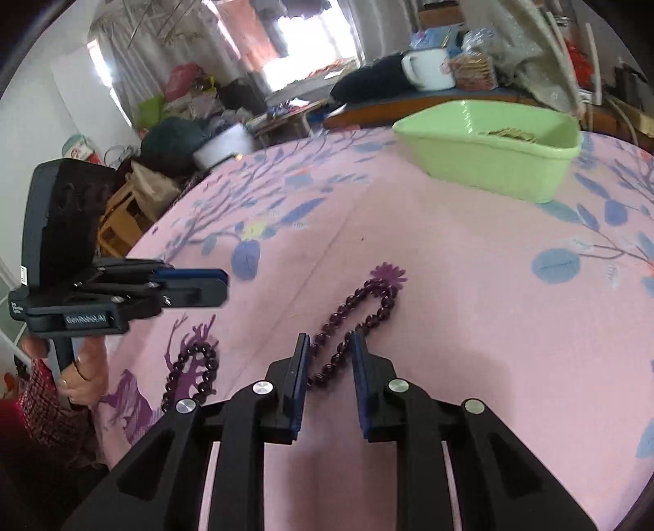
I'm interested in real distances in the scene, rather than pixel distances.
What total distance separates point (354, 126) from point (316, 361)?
0.450 meters

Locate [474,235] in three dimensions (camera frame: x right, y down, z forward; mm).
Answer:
(98, -29, 147)

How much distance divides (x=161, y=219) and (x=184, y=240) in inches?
12.40

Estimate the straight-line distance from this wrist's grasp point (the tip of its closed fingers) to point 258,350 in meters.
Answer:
0.054

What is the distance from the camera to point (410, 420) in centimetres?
6.0

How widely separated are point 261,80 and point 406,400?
230.4 centimetres

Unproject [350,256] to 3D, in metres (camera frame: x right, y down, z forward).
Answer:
(0.015, -0.016, 0.179)

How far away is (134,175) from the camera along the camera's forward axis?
3.785 feet

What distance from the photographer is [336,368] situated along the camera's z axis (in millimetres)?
126

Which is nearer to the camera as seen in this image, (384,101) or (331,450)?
(331,450)

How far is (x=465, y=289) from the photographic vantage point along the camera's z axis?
0.409 feet

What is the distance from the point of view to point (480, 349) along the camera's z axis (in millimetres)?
100

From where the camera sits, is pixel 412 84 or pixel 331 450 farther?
pixel 412 84

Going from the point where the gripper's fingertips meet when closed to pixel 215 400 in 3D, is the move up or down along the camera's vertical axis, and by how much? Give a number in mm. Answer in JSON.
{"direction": "down", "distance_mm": 44}

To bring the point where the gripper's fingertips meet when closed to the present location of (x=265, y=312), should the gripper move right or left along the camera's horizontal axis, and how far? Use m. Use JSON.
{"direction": "left", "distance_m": 0.046}

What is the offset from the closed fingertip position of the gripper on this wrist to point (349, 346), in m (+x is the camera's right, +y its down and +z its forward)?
(0.010, 0.000, 0.002)

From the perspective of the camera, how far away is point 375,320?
13.4 centimetres

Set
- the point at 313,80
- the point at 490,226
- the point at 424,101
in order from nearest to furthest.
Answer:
the point at 490,226 < the point at 424,101 < the point at 313,80

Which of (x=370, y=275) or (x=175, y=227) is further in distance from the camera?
(x=175, y=227)

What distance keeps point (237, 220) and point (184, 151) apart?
5.056 ft

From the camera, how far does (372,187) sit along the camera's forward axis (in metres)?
0.236

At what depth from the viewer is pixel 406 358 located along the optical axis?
0.374 feet

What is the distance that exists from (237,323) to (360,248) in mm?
108

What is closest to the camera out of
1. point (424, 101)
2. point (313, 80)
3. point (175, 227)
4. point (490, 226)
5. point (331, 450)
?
point (331, 450)

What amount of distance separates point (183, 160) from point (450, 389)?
1.853m

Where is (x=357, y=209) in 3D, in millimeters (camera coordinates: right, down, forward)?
(26, -62, 218)

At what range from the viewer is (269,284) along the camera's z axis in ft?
0.635
